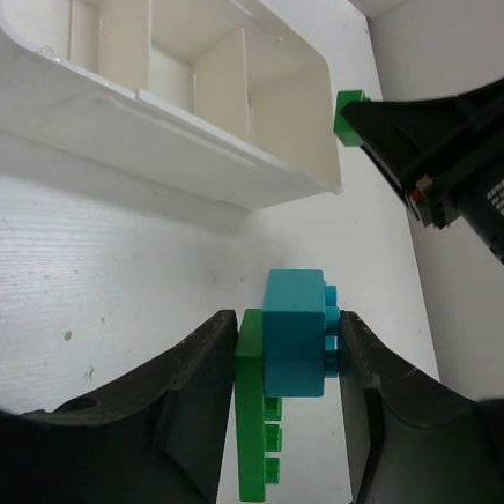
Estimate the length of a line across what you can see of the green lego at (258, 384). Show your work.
Physical size: about 7.0 cm
Edge pixels: (258, 309), (258, 501)
Size in the image = 501 - 309 = 192 px
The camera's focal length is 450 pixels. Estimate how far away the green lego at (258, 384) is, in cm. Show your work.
Depth = focal length * physical size / size in the image = 450 * 7.0 / 192 = 16.4 cm
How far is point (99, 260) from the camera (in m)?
0.300
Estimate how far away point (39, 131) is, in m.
0.264
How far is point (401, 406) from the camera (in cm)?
7.1
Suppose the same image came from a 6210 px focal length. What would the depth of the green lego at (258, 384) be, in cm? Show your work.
Depth = focal length * physical size / size in the image = 6210 * 7.0 / 192 = 226.4 cm
